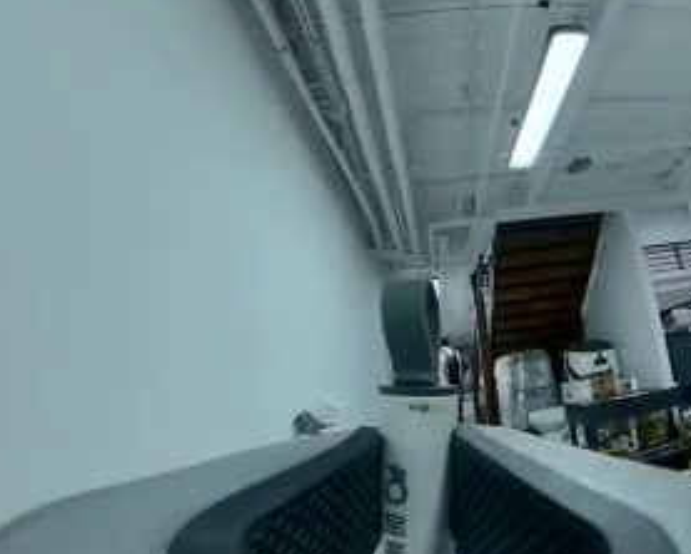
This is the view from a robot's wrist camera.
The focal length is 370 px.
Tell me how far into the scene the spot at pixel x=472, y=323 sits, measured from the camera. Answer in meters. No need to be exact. 4.54 m.
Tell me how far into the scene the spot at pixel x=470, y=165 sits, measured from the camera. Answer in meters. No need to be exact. 3.05 m.
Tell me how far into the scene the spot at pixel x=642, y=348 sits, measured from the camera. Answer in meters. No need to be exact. 2.91 m.
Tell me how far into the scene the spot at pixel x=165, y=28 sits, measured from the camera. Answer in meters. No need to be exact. 0.90 m.
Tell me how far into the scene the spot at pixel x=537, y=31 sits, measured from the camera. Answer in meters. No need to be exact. 1.68 m.
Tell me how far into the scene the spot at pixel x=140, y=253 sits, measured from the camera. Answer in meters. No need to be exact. 0.83 m.
